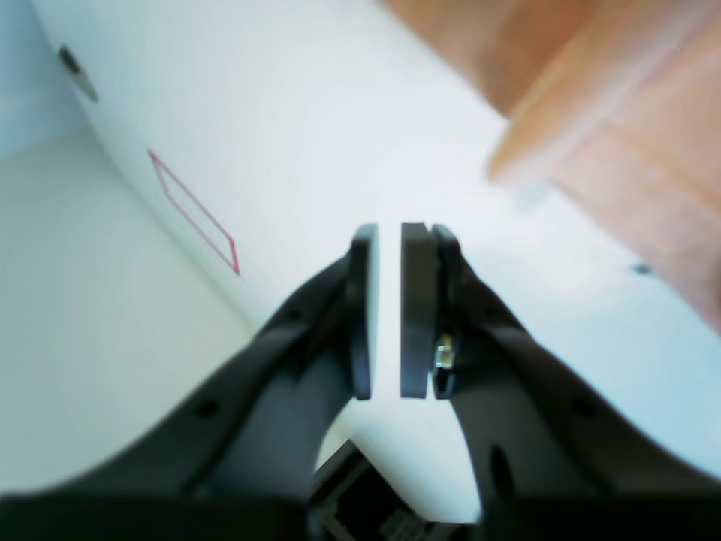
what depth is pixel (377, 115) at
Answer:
17 cm
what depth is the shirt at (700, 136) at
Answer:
9 cm
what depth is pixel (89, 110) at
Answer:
66 cm
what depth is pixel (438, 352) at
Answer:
9 cm
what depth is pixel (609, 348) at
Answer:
14 cm
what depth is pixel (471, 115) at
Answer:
13 cm
